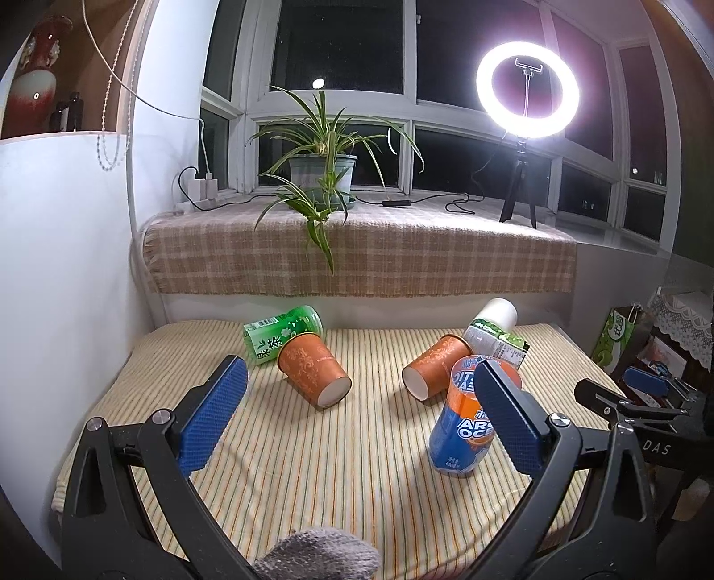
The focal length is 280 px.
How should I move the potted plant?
Hold it by the pot and keep it upright, taking care not to catch the trailing leaves.
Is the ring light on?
Yes, it's lit.
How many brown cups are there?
Two brown cups.
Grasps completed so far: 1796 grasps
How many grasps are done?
So far, 1796 grasps have been completed.
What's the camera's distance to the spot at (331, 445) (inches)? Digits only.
10.8
